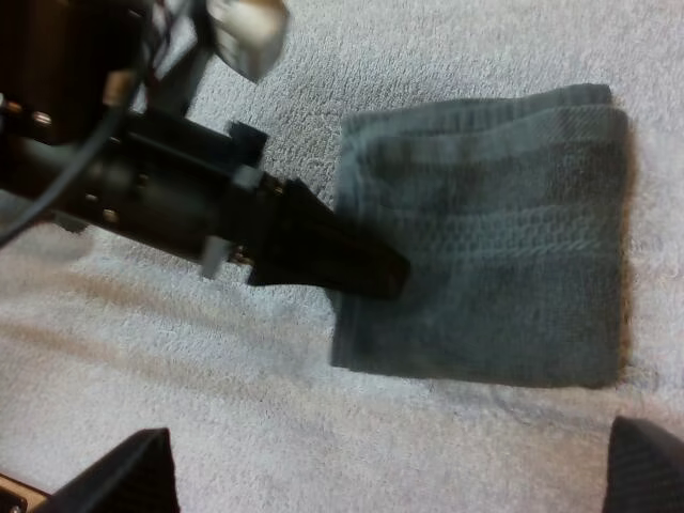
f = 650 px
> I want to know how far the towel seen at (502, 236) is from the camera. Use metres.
Roughly 0.326m.
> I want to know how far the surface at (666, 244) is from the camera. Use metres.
Roughly 0.296m.
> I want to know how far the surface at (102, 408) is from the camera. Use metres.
Roughly 0.439m.
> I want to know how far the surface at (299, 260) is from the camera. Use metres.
Roughly 0.286m.
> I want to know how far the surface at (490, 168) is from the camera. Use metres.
Roughly 0.339m.
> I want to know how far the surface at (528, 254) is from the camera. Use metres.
Roughly 0.318m.
